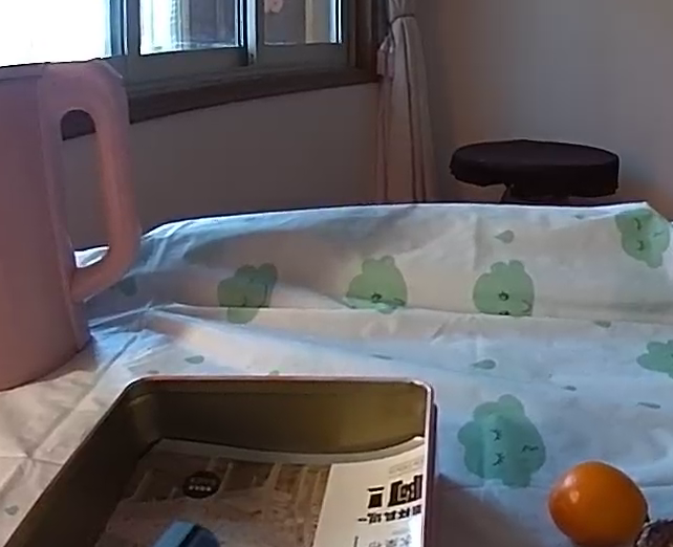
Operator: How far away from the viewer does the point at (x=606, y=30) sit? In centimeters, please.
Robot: ~223.8 cm
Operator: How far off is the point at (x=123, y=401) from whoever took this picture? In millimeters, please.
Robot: ~292 mm
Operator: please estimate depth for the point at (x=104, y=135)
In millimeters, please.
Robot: ~421 mm
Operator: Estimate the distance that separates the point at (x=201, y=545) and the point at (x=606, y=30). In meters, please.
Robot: ~2.586 m
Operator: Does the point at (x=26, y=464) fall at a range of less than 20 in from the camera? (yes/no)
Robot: yes
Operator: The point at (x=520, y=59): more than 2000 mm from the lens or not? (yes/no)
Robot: yes
